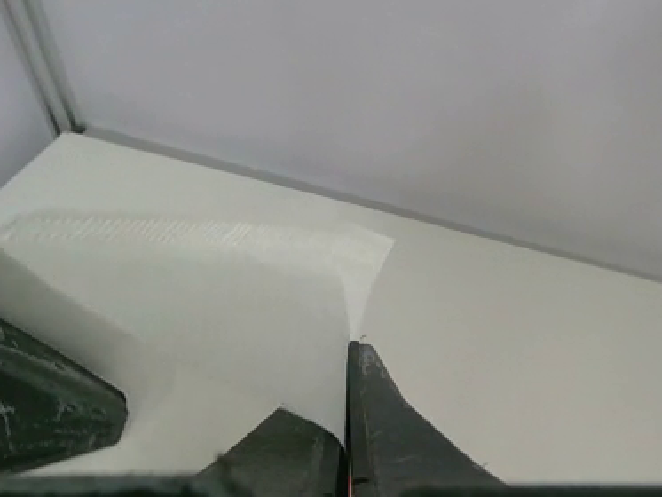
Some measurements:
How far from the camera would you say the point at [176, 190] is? Close to 0.770 m.
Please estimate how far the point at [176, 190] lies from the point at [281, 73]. 0.180 m or so.
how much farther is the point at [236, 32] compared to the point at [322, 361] The gap is 0.552 m.
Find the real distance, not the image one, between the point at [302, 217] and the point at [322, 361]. It's about 0.601 m.
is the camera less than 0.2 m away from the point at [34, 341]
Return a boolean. true
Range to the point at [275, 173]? Close to 0.787 m.
